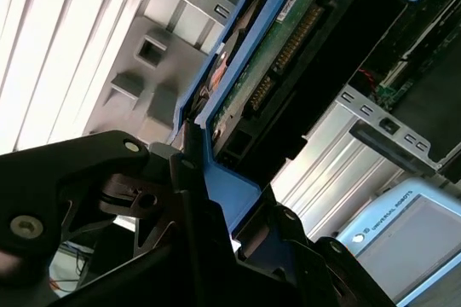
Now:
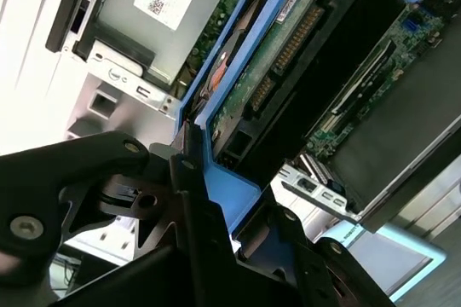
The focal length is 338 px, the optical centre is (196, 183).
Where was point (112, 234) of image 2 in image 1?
hidden
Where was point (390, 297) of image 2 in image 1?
[436, 272]
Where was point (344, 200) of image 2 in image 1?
[428, 144]
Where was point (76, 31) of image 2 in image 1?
out of view
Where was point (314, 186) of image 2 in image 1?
[397, 127]
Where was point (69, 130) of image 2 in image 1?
[112, 82]
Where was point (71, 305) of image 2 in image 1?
on the gripper
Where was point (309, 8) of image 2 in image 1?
moved
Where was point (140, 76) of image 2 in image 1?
out of view
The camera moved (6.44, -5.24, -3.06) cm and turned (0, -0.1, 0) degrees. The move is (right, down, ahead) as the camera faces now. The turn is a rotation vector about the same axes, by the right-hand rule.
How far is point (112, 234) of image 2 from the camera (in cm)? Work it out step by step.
In image 1: hidden, so can't triangulate
Depth by eye ≈ 57.4 cm
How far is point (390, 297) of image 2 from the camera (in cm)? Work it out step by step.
In image 1: (436, 272)
Lens distortion: small
Corrected for the turn = (436, 272) rotated by (0, 0.1, 0) degrees = (437, 272)
Shift in x = 437 − 390 = 47 px
Pixels from centre = 437 − 196 = 241 px
Depth = (focal length × move right − pixels from centre × move ahead) / shift = (338 × 6.44 − 241 × (-3.06)) / 47 = (2176.72 − (-737.46)) / 47 = 2914.18 / 47 = 62.0 cm
